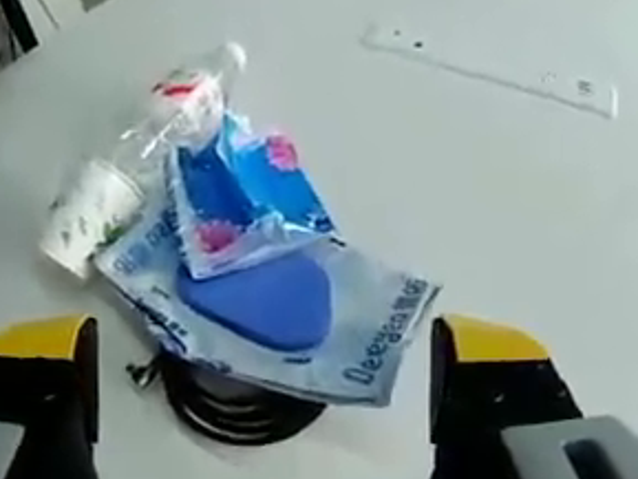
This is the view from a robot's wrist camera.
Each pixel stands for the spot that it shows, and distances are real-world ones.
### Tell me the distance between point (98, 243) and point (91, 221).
About 1.7 cm.

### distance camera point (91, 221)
The depth is 30.5 cm.

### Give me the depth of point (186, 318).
The camera is 28.9 cm from point (186, 318).

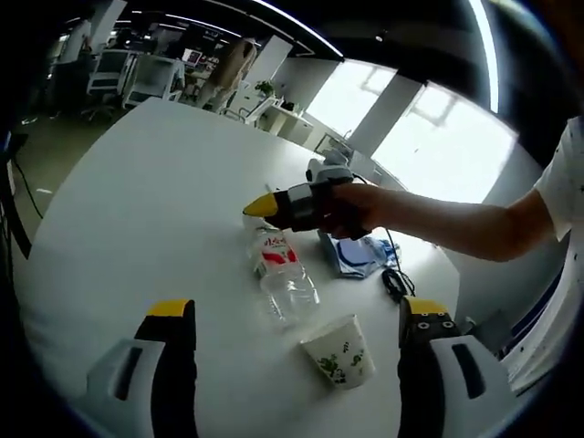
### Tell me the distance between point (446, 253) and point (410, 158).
About 141.8 cm.

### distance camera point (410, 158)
The depth is 234.5 cm.

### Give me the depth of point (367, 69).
The camera is 292.7 cm from point (367, 69).

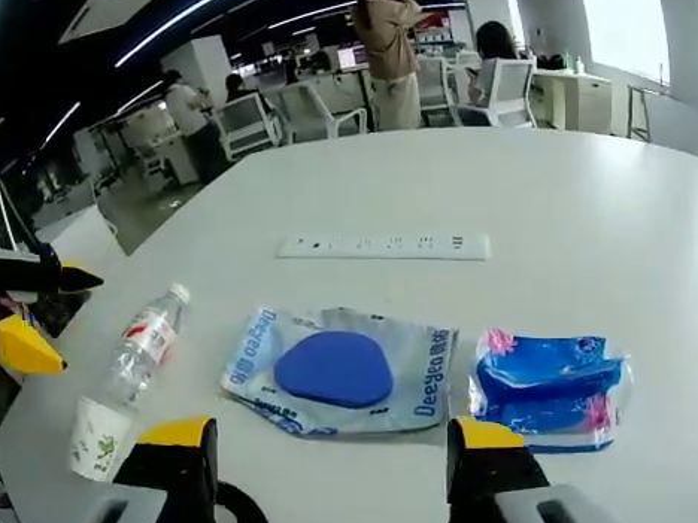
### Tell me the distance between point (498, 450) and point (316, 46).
About 368.5 cm.

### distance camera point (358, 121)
The depth is 212.1 cm.

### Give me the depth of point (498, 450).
The camera is 7.6 cm from point (498, 450).

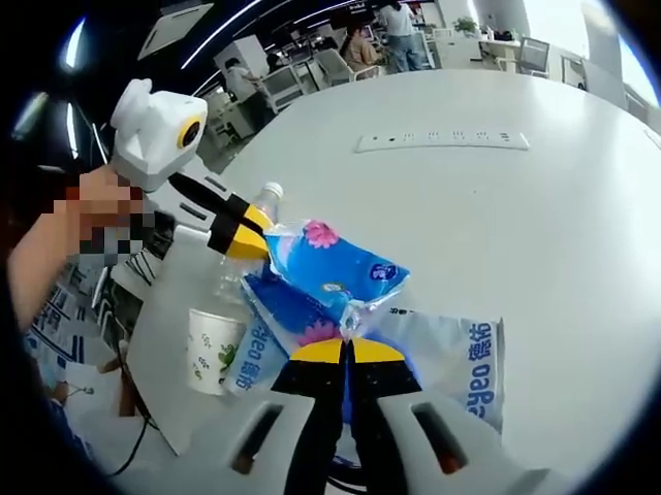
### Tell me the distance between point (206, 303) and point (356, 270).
About 23.8 cm.

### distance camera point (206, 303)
The depth is 26.5 cm.

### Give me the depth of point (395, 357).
The camera is 8.5 cm from point (395, 357).

